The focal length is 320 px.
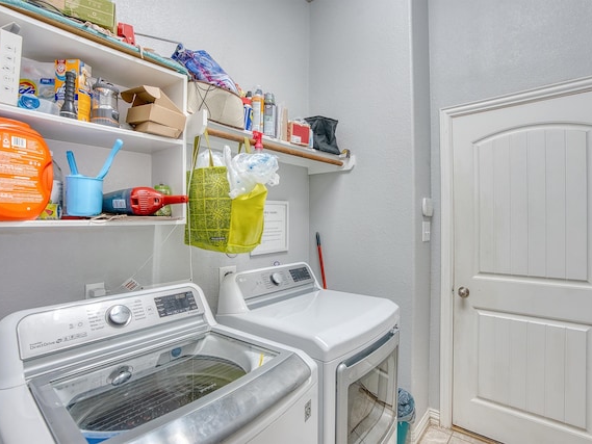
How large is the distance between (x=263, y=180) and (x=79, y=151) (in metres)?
0.77

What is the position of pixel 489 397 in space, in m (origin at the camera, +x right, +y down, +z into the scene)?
(1.28, 1.16, 2.07)

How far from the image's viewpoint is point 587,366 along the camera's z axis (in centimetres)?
178

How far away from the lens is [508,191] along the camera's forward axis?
79.2 inches

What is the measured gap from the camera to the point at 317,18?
8.28ft

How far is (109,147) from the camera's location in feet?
4.53

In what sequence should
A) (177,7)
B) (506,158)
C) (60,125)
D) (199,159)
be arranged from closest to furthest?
1. (60,125)
2. (199,159)
3. (177,7)
4. (506,158)

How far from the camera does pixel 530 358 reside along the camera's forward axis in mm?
1947

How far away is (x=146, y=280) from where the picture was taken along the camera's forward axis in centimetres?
154

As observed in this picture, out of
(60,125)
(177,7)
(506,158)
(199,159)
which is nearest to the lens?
(60,125)

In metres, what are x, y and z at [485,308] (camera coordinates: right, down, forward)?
(1.27, 0.58, 2.10)

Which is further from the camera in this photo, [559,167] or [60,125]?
[559,167]

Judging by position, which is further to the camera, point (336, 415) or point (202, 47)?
point (202, 47)

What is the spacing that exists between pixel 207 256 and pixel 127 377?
2.79 ft

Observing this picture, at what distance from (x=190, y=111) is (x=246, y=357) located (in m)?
1.04

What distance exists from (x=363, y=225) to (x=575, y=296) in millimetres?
1292

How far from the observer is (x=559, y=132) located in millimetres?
1848

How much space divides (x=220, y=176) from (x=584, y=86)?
6.81 ft

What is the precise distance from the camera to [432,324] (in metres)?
2.28

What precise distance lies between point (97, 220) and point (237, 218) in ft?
1.53

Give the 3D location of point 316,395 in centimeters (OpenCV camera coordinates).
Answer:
(7, 59, 108)

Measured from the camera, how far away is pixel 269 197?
85.8 inches

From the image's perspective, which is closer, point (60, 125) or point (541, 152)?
point (60, 125)
